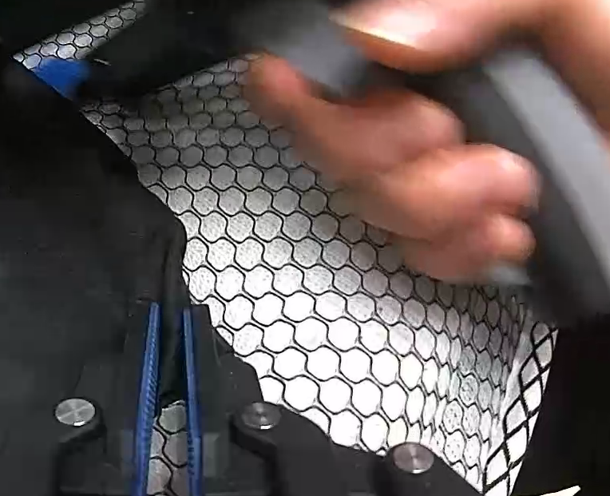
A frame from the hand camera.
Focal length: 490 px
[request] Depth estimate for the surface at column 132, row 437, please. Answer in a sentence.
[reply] The scene depth at the surface at column 132, row 437 is 72 millimetres.
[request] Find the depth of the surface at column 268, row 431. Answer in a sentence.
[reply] Looking through the camera, the surface at column 268, row 431 is about 76 millimetres away.
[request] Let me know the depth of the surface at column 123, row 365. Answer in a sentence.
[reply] The surface at column 123, row 365 has a depth from the camera of 87 millimetres.
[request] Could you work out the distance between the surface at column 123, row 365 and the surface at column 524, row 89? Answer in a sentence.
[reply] The Euclidean distance from the surface at column 123, row 365 to the surface at column 524, row 89 measures 97 millimetres.
